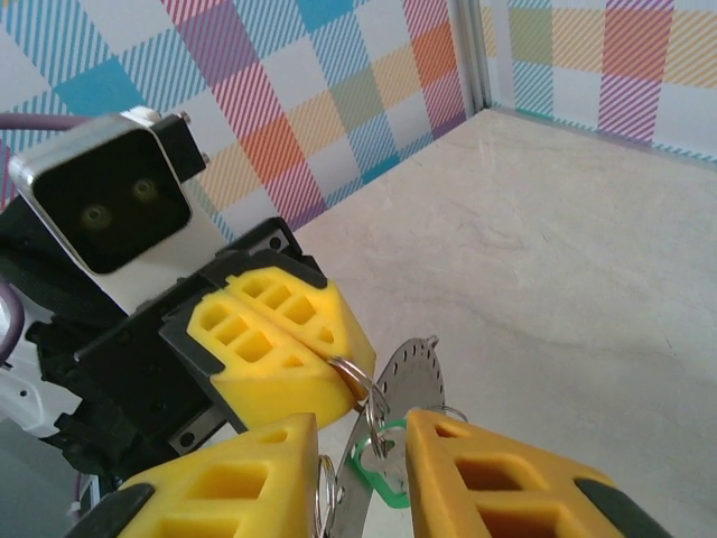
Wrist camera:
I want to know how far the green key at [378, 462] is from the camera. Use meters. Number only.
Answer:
0.118
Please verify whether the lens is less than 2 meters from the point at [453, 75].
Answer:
yes
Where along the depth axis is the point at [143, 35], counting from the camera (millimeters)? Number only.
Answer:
567
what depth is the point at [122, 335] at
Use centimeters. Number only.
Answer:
15.7
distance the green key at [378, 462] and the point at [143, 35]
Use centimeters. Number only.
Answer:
63.8
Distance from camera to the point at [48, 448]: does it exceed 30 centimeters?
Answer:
yes
